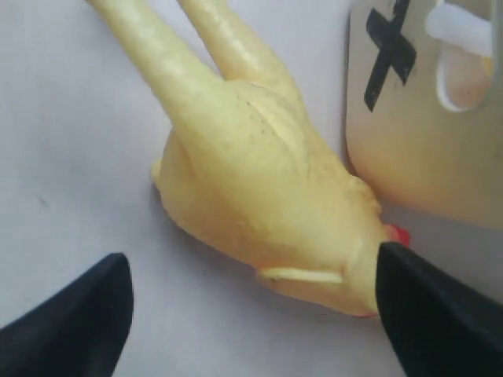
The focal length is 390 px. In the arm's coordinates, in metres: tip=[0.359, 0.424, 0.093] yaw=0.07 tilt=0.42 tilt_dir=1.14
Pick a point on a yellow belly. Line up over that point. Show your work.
Yellow belly: at (259, 197)
Going straight down, the gripper lands at: (231, 255)
Error right in the picture ≈ 0.006 m
Error up in the picture ≈ 0.026 m
Picture right, in the arm's axes = (cos(yaw), sin(yaw)) = (cos(0.07), sin(0.07)) = (0.998, 0.070)
Picture up, in the arm's axes = (-sin(yaw), cos(yaw)) = (-0.070, 0.998)
Move = error right × picture right + error up × picture up = 0.006 × (0.998, 0.070) + 0.026 × (-0.070, 0.998) = (0.004, 0.026) m
Goal = tip + move = (0.359, 0.424) + (0.004, 0.026) = (0.363, 0.450) m
Length of the move = √(0.004² + 0.026²) = 0.026 m
Lined up to begin with (within 0.02 m)? 0.026 ≥ 0.02, so no
